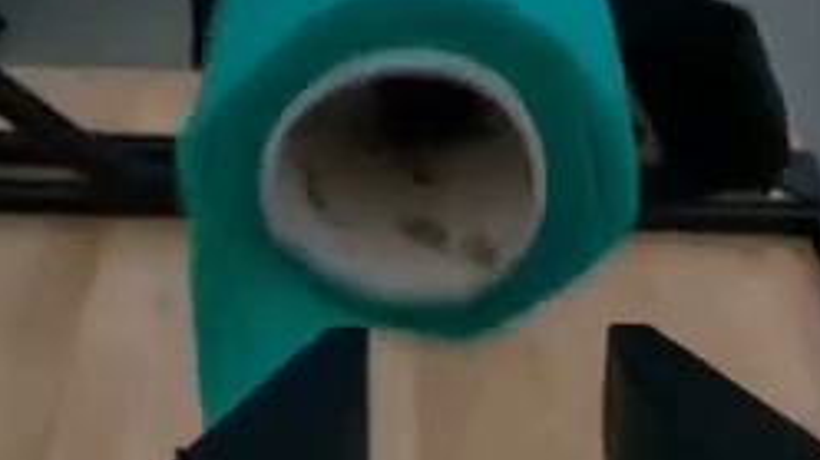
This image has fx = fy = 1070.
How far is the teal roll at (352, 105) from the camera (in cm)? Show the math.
Real size: about 5.2 cm
Opposite edges: (180, 162), (610, 20)
Apparent size = sqrt((610 - 180)^2 + (162 - 20)^2) = 453 px
Distance = focal length * real size / apparent size = 1070 * 5.2 / 453 = 12.3 cm
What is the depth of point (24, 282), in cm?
73.2
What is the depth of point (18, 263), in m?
0.748
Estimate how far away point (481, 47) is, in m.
0.113
